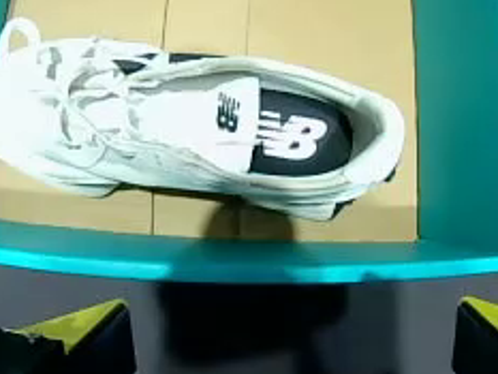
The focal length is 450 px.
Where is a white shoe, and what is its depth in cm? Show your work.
Location: (180, 122)
Opposite edges: (176, 189), (197, 56)
Apparent size = √((197 - 176)² + (189 - 56)²) = 135 px
Real size ≈ 7.5 cm
Distance from the camera = focal length × real size / apparent size = 450 × 7.5 / 135 = 25.0 cm
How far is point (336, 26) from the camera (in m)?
0.367
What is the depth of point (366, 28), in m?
0.372
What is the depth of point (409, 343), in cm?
35.2
